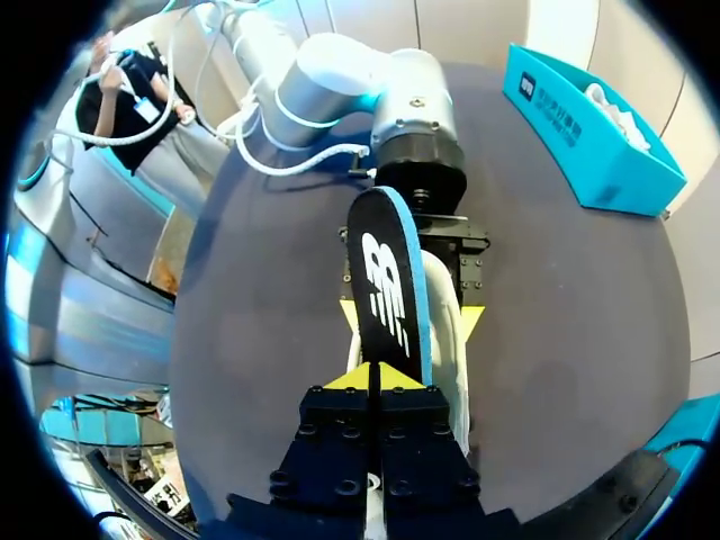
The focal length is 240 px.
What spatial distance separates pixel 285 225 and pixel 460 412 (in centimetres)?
28.7

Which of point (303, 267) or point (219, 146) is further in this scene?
point (219, 146)

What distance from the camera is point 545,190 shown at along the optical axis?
0.26 metres

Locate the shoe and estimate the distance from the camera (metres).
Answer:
(448, 332), 0.130 metres

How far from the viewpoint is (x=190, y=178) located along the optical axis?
765 mm

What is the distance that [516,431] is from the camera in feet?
0.56

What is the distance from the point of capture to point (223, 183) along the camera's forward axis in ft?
1.19

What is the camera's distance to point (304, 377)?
0.22m

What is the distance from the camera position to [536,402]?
0.583 ft

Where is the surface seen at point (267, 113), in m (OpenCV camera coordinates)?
(-0.146, -0.220, 0.237)

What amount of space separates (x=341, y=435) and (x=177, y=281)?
73.75 inches

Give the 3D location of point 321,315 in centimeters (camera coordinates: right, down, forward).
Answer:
(-5.8, 4.1, 24.3)

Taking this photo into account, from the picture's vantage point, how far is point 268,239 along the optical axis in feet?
0.95

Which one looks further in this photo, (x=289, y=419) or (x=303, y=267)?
(x=303, y=267)

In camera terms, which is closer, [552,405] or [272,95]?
[552,405]

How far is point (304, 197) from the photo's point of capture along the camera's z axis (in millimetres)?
308

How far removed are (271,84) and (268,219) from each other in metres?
0.20

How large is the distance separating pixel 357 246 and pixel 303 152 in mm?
321
